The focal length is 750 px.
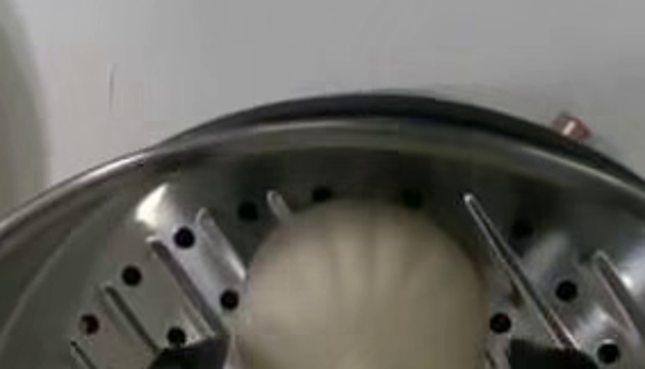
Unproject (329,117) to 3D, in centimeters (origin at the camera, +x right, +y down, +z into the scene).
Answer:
(0.2, -1.5, 16.5)

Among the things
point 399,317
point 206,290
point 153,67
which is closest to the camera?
point 399,317

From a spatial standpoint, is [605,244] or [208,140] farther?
[605,244]

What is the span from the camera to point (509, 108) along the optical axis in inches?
14.51

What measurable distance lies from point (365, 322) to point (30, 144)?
9.83 inches

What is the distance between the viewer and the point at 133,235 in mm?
244

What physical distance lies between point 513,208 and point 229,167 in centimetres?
8.8

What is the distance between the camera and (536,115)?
0.368 meters

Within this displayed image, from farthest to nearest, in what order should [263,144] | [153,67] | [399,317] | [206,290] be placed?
1. [153,67]
2. [206,290]
3. [399,317]
4. [263,144]

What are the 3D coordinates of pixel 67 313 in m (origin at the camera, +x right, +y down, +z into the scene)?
(-0.085, 0.043, 0.250)

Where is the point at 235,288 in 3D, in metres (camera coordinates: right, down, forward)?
(-0.028, 0.034, 0.246)

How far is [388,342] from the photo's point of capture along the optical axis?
0.223m

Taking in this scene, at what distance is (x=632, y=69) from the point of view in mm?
359

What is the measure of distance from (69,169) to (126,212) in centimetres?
17.6

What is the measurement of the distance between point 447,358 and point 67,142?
0.830 feet

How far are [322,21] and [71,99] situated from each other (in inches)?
5.41

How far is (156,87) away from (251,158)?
0.175 metres

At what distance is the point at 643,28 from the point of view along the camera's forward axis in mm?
356

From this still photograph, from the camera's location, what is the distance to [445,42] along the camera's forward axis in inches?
14.43

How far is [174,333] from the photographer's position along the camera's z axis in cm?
25.4

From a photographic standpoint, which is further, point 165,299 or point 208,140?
point 165,299

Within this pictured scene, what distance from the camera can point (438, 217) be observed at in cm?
23.1

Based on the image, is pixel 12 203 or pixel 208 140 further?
pixel 12 203
